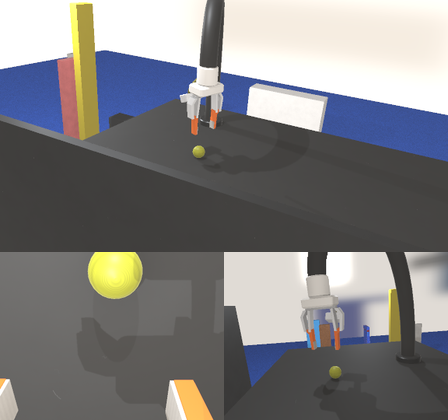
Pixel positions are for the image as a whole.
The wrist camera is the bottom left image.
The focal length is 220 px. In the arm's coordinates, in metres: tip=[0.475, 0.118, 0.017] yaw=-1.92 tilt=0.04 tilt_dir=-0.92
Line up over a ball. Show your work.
Ball: at (114, 271)
Where the gripper would land: (98, 300)
Error right in the image ≈ 0.013 m
Error up in the image ≈ 0.035 m
Image right, in the arm's axes = (cos(yaw), sin(yaw)) = (cos(-1.92), sin(-1.92)) = (-0.342, -0.940)
Image up, in the arm's axes = (-sin(yaw), cos(yaw)) = (0.940, -0.342)
Move = error right × image right + error up × image up = 0.013 × (-0.342, -0.940) + 0.035 × (0.940, -0.342) = (0.028, -0.024) m
Target = tip + move = (0.475, 0.118) + (0.028, -0.024) = (0.503, 0.094) m
Length of the move = √(0.028² + (-0.024)²) = 0.037 m
Lined up before the move (within 0.02 m)? 0.037 ≥ 0.02, so no
